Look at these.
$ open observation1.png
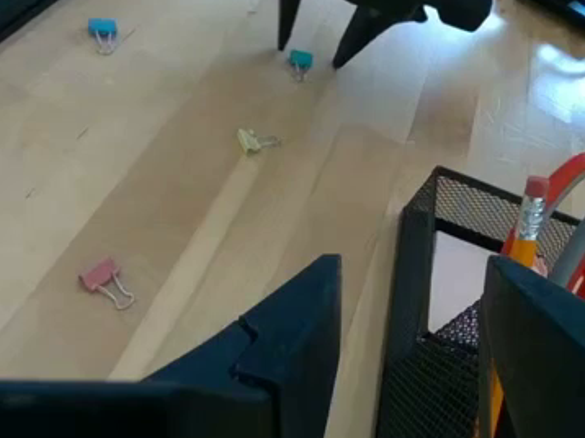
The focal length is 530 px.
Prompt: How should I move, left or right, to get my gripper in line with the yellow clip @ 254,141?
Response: Left.

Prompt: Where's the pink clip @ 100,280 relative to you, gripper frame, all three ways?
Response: Left: 134mm, then down: 68mm, then forward: 116mm.

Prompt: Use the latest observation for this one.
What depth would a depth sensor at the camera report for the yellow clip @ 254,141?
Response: About 323mm.

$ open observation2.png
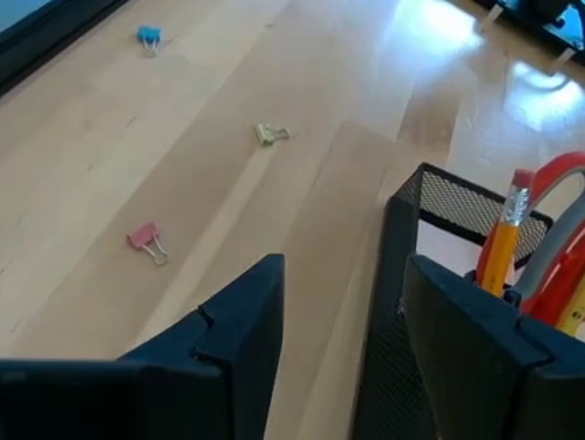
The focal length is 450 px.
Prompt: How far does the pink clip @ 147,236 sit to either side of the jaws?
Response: Left: 101mm.

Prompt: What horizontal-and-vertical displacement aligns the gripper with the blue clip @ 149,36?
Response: Left: 129mm, then up: 55mm.

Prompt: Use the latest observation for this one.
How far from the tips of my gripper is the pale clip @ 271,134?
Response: About 228mm.

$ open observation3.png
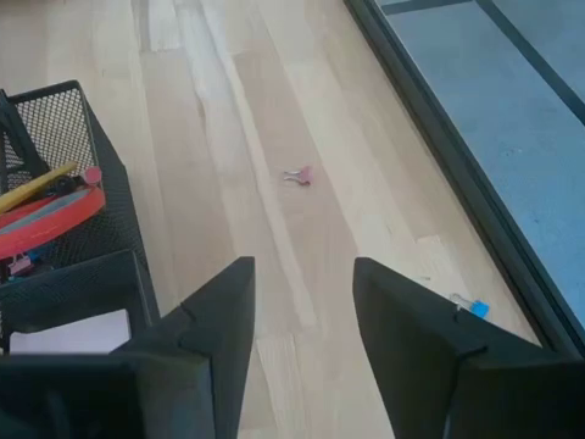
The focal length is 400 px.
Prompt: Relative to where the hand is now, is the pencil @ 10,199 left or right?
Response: Left.

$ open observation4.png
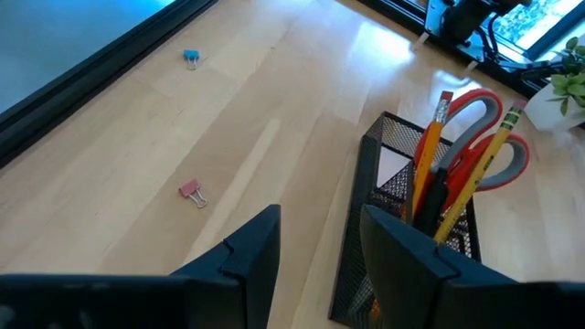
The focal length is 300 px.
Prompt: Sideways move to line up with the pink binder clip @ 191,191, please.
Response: Left: 99mm.

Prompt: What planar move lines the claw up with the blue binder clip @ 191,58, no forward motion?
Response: Left: 127mm, then up: 58mm.

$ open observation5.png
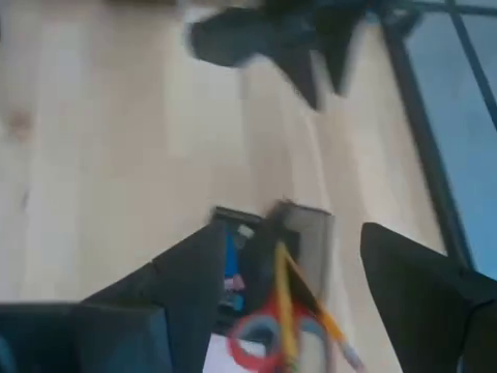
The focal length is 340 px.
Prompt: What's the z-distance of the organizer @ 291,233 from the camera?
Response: About 296mm.

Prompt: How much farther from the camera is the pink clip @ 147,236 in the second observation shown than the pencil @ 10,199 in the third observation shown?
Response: 71mm.

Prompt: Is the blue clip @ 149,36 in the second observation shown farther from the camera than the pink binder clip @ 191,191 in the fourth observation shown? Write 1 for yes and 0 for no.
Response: 1

